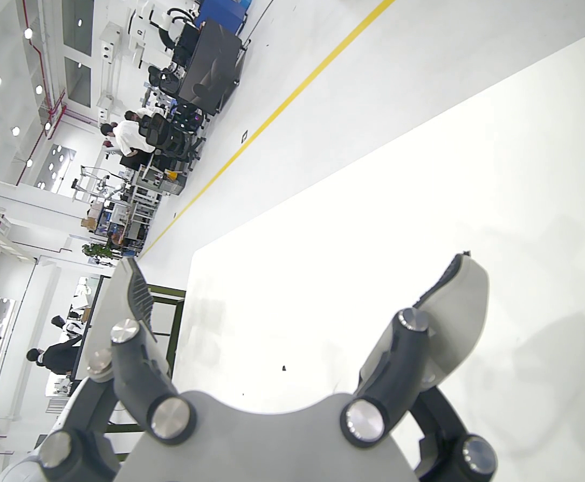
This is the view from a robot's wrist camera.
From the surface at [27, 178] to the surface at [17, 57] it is 2.34 meters.
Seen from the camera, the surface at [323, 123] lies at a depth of 1.50 meters.
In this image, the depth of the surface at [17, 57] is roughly 4.04 meters.
